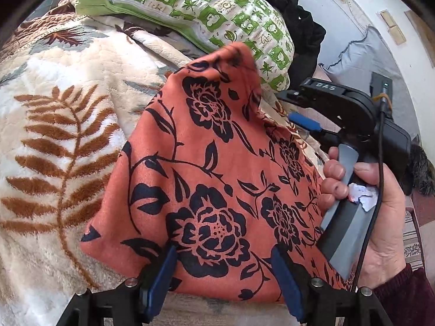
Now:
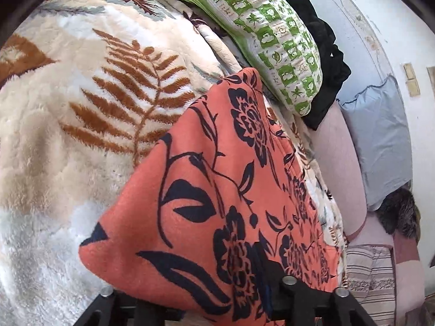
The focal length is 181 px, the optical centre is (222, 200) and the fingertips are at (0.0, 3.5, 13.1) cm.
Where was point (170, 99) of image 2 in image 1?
[93, 141]
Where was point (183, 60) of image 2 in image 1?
[106, 85]
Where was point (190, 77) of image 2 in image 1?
[120, 100]
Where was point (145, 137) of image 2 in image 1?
[69, 201]
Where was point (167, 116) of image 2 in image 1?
[91, 164]
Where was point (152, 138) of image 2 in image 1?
[76, 199]
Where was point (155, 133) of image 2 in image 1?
[78, 191]
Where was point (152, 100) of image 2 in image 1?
[72, 153]
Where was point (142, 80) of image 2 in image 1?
[60, 135]
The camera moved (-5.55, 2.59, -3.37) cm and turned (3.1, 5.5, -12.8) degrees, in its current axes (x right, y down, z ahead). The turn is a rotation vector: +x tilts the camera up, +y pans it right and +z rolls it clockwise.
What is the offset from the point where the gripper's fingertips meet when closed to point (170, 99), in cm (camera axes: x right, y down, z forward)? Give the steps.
In image 1: (93, 141)
Lens distortion: too large to triangulate
Depth by eye ≈ 13.9 cm
Right of the camera ≈ -4.7 cm
Down from the camera ≈ -9.1 cm
From the fingertips = (right, down, depth) - fingertips = (-4.7, -9.1, 13.9) - (0.0, 3.5, 13.1) = (-4.7, -12.6, 0.8) cm
Would the fingertips close on that exact spot? no
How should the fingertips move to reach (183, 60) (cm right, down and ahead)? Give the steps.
In image 1: (106, 85)
Lens distortion: too large to triangulate
Depth by eye ≈ 15.4 cm
Right of the camera ≈ -4.4 cm
Down from the camera ≈ -15.9 cm
From the fingertips = (right, down, depth) - fingertips = (-4.4, -15.9, 15.4) - (0.0, 3.5, 13.1) = (-4.4, -19.4, 2.3) cm
Would the fingertips close on that exact spot? no
